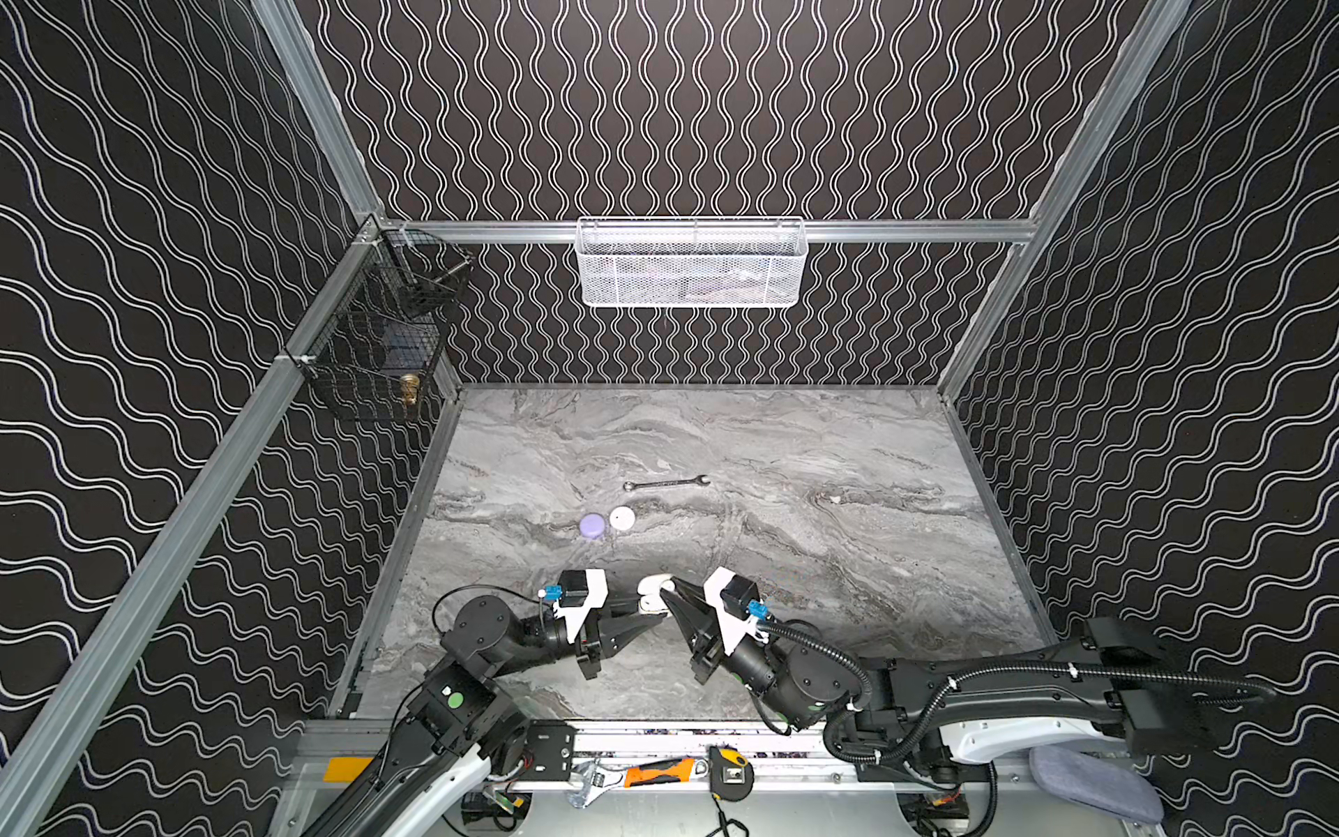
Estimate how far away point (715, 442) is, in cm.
113.4
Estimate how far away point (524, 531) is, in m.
0.994
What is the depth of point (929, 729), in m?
0.502
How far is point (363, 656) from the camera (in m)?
0.895
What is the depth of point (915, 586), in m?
0.928
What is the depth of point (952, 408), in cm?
125.7
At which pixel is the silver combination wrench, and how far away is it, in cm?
(701, 480), 106.3 cm
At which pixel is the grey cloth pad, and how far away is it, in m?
(1081, 778), 0.721 m
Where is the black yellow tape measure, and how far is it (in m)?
(727, 768), 0.721 m
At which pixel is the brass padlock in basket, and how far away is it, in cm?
(409, 382), 83.3 cm
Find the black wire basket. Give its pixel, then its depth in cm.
(376, 353), 94.9 cm
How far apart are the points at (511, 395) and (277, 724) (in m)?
0.722
